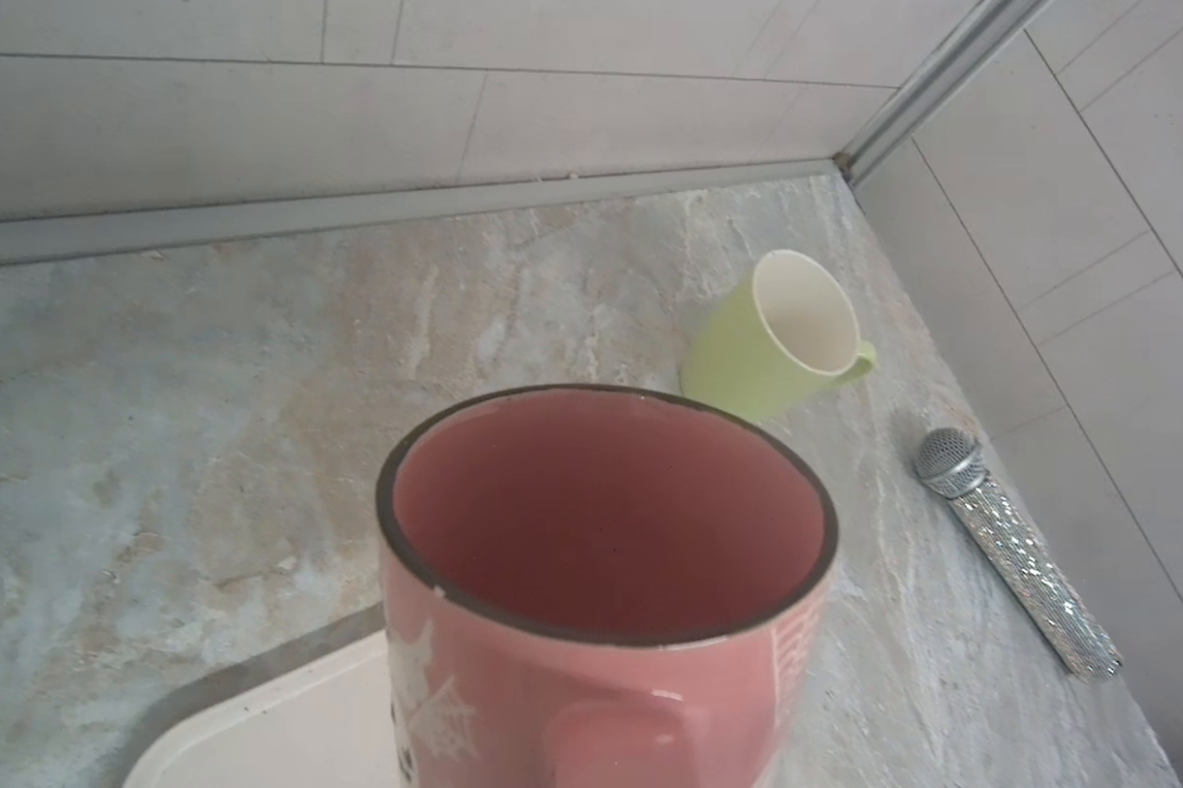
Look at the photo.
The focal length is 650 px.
Next: overall length of the mug at x=805, y=332.
(1) 6.5 cm
(2) 11.9 cm
(3) 21.8 cm
(4) 3.5 cm
Answer: (2)
How wide is the mug at x=805, y=332 from the gripper's point of view?
(1) 13.1 cm
(2) 7.7 cm
(3) 4.6 cm
(4) 2.7 cm
Answer: (2)
Along the viewing direction, how far away is the mug at x=805, y=332?
(1) 42.4 cm
(2) 75.1 cm
Answer: (1)
